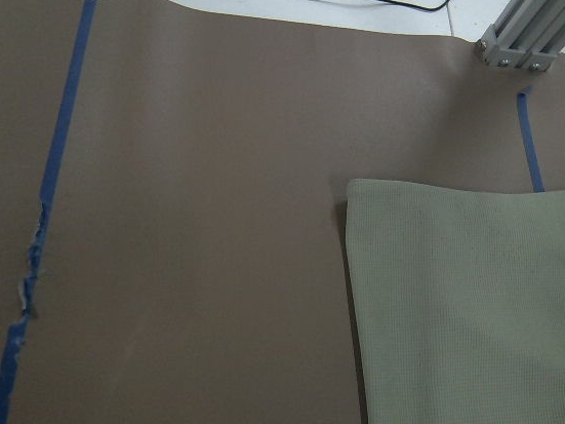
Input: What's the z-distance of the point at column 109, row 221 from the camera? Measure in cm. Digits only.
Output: 34.8
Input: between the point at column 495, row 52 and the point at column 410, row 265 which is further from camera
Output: point at column 495, row 52
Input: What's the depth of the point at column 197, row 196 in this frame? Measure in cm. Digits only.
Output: 36.5
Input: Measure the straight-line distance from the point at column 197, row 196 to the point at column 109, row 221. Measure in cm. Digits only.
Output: 6.5
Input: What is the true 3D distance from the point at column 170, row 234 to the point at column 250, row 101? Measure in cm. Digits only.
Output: 13.5
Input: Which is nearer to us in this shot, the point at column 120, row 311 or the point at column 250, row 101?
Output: point at column 120, row 311
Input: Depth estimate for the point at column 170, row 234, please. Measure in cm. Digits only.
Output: 35.0
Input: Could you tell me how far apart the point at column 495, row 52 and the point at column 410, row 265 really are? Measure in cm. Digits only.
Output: 22.9
